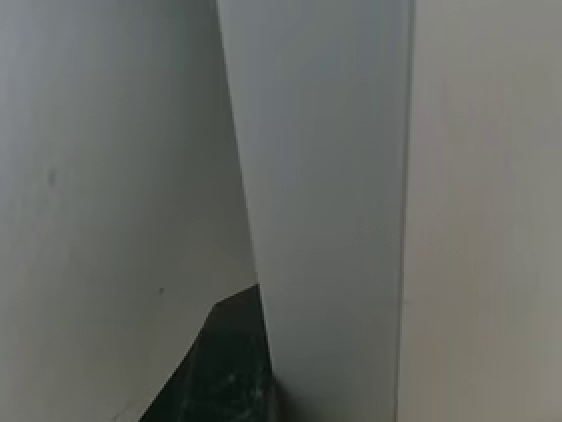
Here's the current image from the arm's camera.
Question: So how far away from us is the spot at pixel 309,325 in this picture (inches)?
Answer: 2.5 in

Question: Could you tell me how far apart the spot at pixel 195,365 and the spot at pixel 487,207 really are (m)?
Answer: 0.031 m

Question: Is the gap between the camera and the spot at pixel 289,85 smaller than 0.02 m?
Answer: nope

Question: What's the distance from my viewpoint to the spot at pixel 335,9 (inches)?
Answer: 2.0 in

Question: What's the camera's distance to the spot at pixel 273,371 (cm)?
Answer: 7.0 cm

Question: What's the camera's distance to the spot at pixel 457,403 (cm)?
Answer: 6.4 cm

